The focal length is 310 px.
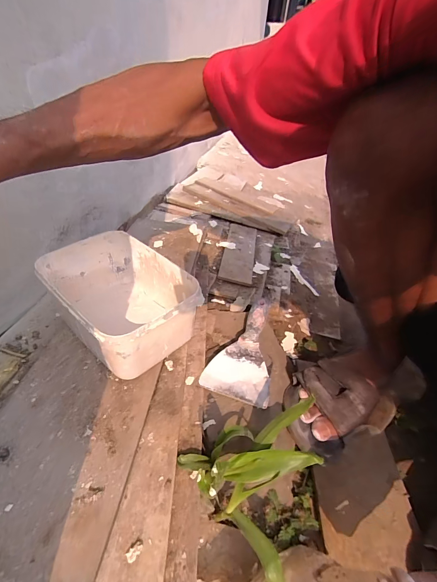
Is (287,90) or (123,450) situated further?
(123,450)

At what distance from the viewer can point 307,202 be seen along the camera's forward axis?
116.2cm

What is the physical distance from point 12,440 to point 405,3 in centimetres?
46.4

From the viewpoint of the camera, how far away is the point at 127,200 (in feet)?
2.396

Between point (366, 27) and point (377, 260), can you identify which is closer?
point (366, 27)

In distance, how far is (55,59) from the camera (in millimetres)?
425

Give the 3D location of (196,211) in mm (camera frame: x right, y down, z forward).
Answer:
(-63, -232, 898)

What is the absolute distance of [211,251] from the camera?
0.761 m

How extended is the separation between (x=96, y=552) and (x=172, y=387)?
17.6 centimetres

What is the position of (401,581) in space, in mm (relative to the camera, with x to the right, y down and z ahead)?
(132, 209, 221)

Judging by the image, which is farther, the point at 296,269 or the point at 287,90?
the point at 296,269

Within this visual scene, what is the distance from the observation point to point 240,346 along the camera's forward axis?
1.543 feet

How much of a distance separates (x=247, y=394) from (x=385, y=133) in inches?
12.84

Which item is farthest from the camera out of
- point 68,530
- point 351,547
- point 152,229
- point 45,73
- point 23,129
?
point 152,229

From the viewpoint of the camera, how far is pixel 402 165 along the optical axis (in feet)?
0.715

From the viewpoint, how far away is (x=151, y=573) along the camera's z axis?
0.841ft

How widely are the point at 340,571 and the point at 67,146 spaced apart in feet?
1.697

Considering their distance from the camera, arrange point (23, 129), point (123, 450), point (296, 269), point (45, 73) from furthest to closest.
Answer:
point (296, 269) → point (45, 73) → point (123, 450) → point (23, 129)

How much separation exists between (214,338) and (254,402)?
0.142 m

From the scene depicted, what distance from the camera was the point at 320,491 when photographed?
1.291 feet

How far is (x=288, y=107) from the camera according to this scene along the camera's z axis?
261mm

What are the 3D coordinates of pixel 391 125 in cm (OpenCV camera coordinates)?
(11.8, -11.3, 21.2)

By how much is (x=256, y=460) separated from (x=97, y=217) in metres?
0.522
